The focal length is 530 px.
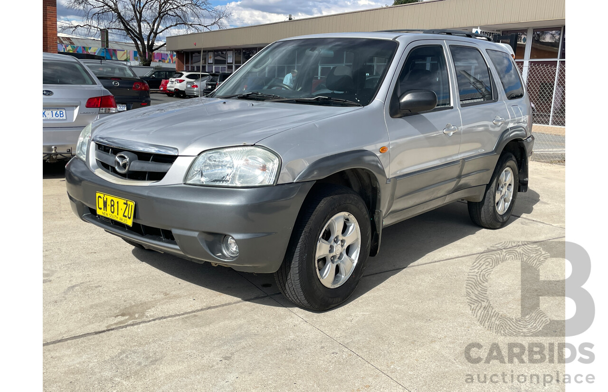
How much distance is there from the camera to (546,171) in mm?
9664

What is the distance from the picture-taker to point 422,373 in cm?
279

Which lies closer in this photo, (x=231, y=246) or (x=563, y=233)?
(x=231, y=246)

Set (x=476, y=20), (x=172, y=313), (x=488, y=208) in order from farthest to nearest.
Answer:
(x=476, y=20), (x=488, y=208), (x=172, y=313)

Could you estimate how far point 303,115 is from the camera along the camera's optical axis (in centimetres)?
347

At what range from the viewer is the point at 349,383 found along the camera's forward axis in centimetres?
267

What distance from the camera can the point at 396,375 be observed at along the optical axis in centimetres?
277

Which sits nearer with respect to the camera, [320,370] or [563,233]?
[320,370]

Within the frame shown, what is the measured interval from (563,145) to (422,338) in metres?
11.6

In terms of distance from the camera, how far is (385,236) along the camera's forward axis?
17.0 feet

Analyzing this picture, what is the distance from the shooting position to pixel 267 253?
9.88 feet

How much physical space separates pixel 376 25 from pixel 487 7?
5747 millimetres

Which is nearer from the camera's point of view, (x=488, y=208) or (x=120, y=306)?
(x=120, y=306)

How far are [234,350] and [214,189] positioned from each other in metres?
0.89

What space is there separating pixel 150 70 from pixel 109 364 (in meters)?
36.5

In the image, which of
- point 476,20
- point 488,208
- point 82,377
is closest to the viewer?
point 82,377

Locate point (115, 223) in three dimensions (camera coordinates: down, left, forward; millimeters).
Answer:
(173, 1207, 3424)

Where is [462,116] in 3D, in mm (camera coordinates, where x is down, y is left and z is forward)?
(-681, -1357, 4562)

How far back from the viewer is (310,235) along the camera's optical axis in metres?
3.17

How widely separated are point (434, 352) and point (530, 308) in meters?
1.08

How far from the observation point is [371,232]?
3859 mm

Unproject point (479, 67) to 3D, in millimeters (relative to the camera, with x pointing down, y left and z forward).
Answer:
(-1213, -1649, 5035)

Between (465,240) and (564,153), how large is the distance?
25.1 ft
